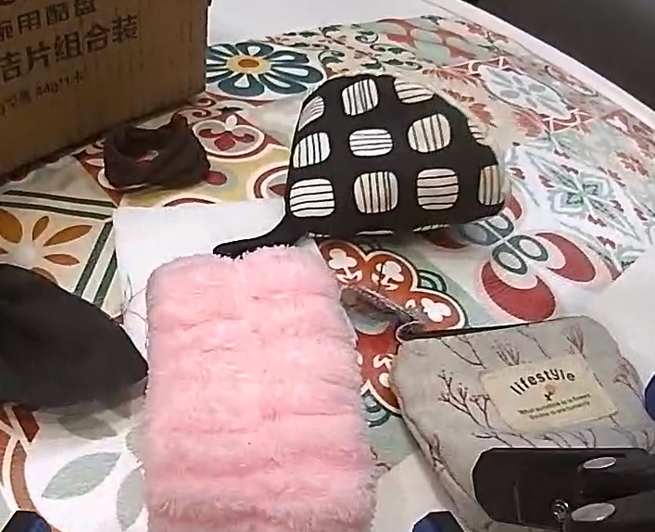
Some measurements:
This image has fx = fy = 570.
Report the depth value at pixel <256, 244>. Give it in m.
0.212 meters

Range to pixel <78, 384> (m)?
0.155 meters

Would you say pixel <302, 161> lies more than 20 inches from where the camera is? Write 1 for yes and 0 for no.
0

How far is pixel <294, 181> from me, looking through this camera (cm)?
22.7 centimeters

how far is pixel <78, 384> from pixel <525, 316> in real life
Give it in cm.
17.0 centimeters

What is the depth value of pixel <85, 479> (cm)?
14.2 centimeters

